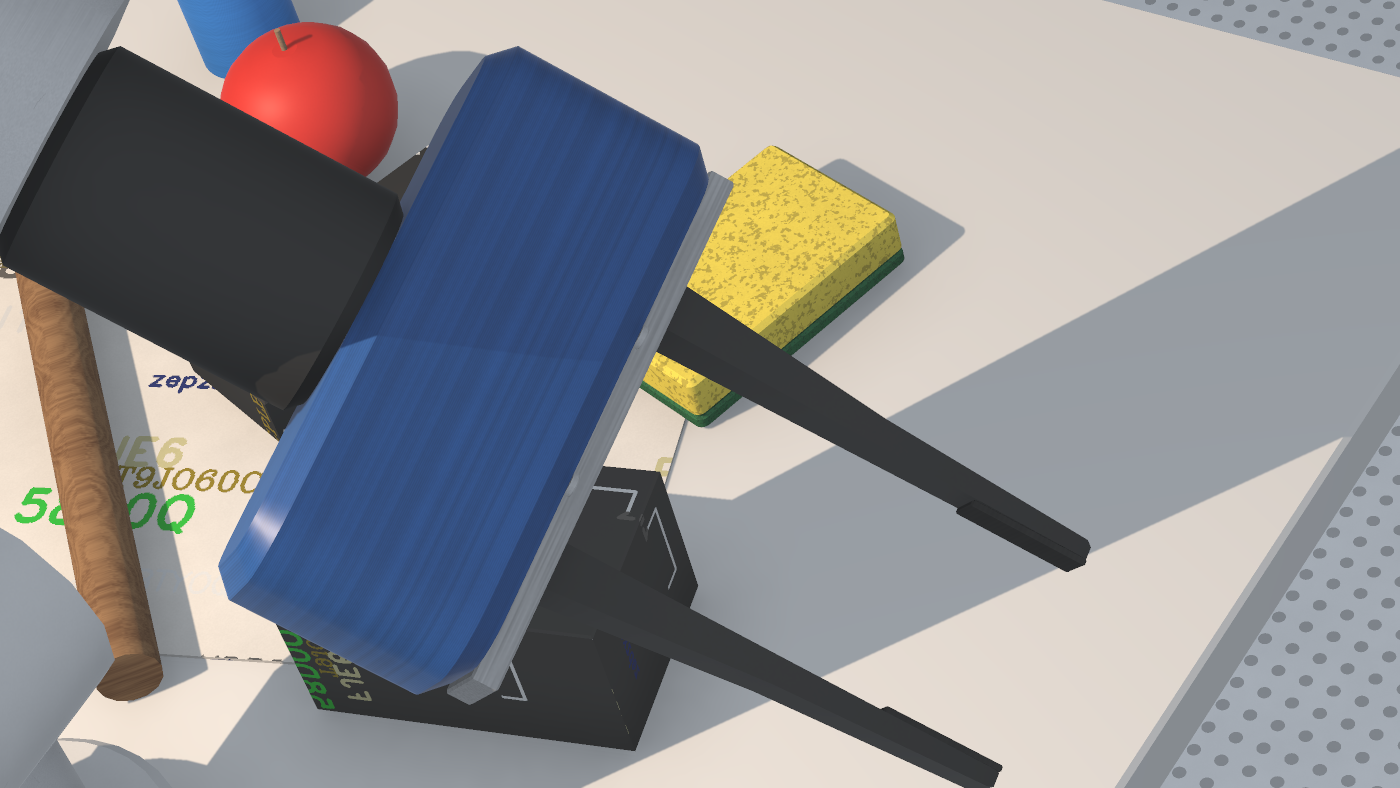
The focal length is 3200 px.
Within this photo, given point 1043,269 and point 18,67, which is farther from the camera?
point 1043,269

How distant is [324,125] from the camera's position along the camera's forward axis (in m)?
1.29

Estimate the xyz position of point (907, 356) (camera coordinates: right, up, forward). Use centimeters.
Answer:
(7.8, 1.4, 120.7)

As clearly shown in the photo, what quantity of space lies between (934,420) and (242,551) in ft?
1.95

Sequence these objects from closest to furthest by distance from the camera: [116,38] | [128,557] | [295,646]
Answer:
1. [295,646]
2. [128,557]
3. [116,38]

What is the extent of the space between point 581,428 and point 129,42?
2.822 feet

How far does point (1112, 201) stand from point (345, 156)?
311 millimetres

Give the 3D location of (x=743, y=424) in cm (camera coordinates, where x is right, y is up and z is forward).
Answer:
(1.6, -1.1, 120.1)

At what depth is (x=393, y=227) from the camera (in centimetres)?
63.0

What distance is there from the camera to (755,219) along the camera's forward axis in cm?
123.6

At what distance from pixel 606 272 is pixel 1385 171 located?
0.65 metres

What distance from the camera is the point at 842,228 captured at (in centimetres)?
122.2

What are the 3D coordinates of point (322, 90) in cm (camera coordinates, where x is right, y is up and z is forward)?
(-15.2, 12.2, 129.0)

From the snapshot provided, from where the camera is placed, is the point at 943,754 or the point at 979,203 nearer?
the point at 943,754

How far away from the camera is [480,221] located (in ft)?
2.07

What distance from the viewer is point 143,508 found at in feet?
4.05

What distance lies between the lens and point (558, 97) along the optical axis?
25.23 inches

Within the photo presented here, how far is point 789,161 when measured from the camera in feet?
4.12

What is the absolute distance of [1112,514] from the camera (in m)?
1.13

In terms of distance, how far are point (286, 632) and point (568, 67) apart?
1.132 feet

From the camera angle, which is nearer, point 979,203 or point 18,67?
point 18,67

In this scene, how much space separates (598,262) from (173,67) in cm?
82.3

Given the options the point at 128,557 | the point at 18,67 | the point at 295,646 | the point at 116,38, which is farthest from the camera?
the point at 116,38
